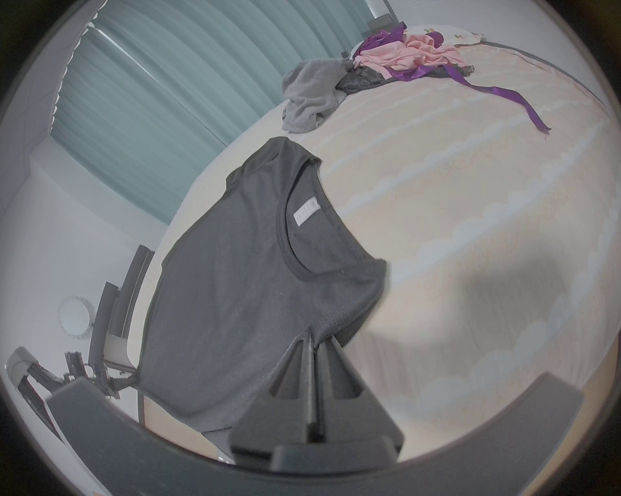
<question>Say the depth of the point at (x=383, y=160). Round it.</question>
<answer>16 centimetres</answer>
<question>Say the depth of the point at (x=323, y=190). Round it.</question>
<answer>18 centimetres</answer>
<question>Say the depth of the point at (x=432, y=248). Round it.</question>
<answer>10 centimetres</answer>
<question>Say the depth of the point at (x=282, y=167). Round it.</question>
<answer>25 centimetres</answer>
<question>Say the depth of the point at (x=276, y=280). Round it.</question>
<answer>15 centimetres</answer>
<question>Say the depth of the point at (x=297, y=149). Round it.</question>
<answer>25 centimetres</answer>
